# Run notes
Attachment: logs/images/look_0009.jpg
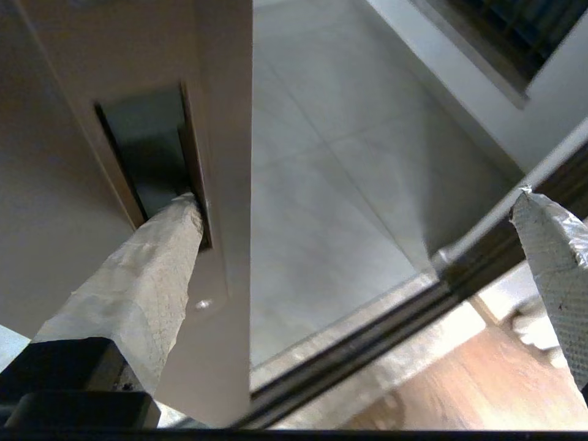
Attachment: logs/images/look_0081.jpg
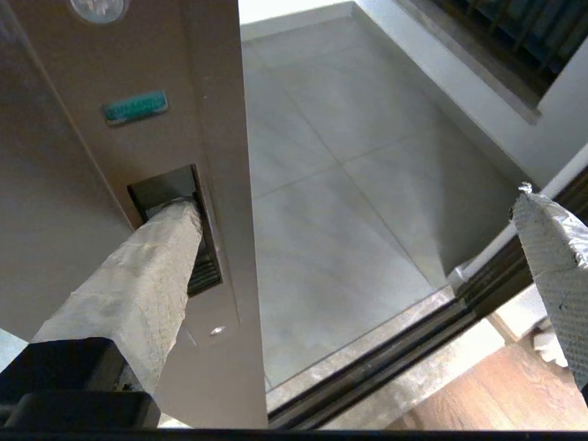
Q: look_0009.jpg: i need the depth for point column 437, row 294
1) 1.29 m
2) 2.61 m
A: 1
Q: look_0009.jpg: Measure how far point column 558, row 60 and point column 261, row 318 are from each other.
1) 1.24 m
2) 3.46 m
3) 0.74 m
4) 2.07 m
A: 1
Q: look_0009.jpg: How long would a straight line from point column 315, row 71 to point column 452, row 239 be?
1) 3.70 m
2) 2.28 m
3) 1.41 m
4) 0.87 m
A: 4
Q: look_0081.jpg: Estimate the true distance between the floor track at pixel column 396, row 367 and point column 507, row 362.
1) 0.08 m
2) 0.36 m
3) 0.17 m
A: 2
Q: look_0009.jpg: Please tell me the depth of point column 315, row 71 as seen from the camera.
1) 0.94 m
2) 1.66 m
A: 2
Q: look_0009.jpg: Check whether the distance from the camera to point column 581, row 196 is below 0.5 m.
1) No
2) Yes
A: 1
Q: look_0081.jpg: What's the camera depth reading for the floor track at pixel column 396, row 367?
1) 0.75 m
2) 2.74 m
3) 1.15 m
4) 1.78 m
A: 3
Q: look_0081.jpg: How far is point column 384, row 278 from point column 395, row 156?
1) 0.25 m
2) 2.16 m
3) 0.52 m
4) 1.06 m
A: 3
